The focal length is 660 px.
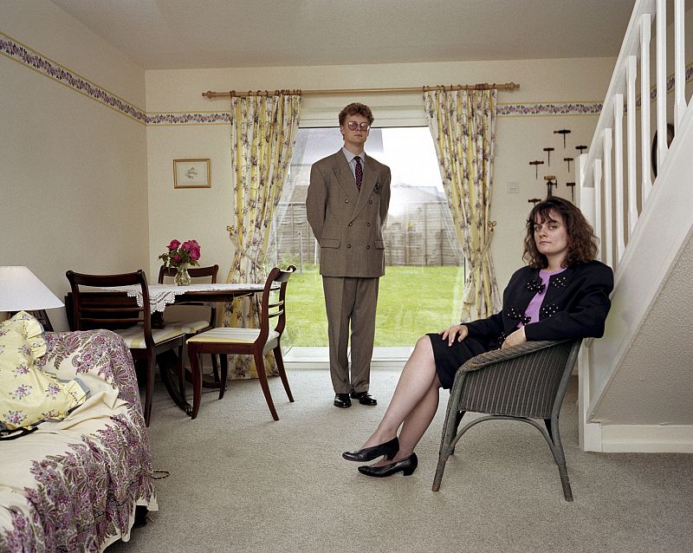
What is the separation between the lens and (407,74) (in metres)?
5.34

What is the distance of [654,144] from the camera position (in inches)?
182

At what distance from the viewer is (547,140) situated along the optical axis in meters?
5.31

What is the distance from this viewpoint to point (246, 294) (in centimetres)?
417

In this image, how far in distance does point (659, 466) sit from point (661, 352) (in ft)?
2.02

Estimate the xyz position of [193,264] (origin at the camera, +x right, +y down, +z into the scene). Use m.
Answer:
(-1.00, -0.08, 4.30)

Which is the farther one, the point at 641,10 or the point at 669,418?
the point at 669,418

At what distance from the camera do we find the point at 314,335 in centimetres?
552

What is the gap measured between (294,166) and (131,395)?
3.47 meters

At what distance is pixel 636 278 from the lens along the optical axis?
246cm

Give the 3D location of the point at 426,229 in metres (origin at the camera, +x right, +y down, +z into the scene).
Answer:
(0.67, -0.39, 5.46)

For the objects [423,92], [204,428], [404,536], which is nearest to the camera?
[404,536]

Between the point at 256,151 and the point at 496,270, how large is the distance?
2181mm

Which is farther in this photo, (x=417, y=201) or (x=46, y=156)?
(x=417, y=201)

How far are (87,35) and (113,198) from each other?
1114mm

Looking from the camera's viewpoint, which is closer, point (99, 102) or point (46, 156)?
point (46, 156)

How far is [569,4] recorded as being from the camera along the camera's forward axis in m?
4.15

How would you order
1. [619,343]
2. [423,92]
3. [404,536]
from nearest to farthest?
1. [404,536]
2. [619,343]
3. [423,92]

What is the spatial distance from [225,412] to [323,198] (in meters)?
1.44

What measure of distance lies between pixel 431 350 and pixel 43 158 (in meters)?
2.64

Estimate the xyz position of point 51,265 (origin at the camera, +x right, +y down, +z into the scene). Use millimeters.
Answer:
(-1769, -65, 3941)

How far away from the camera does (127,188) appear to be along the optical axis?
5.04m

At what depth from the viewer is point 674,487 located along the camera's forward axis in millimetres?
2588
